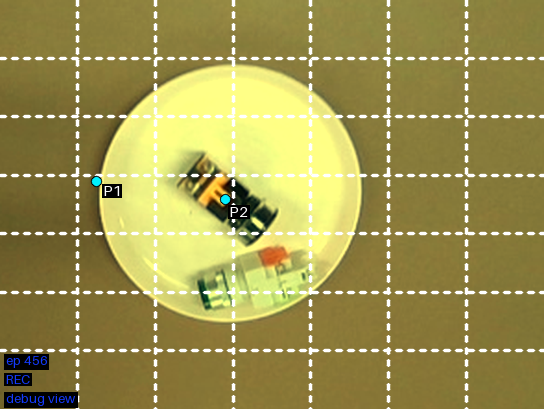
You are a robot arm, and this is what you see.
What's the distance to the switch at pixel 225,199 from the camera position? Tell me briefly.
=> Estimated at 18.7 inches.
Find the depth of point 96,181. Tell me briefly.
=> Somewhere near 19.7 inches.
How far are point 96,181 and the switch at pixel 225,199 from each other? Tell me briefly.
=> ~3.9 inches
